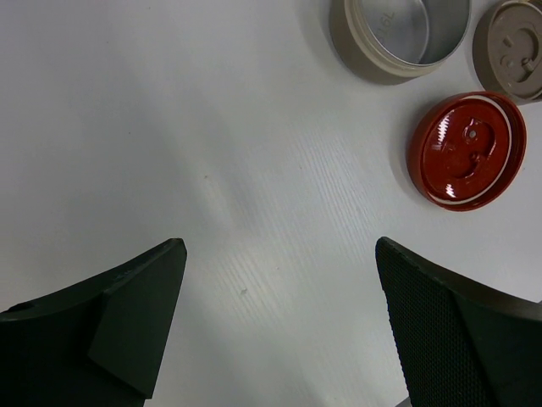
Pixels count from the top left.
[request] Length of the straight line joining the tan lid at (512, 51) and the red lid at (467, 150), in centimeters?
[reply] 13.2 cm
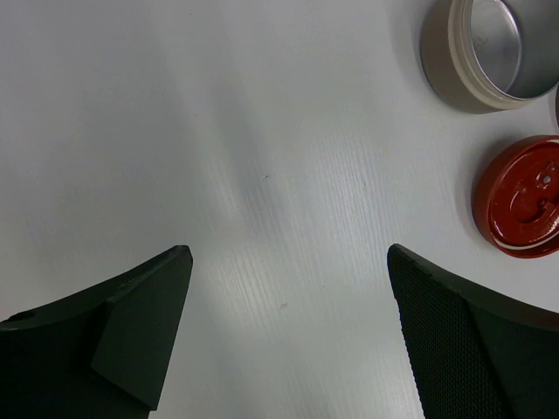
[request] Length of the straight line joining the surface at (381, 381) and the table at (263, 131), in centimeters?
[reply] 24.9 cm
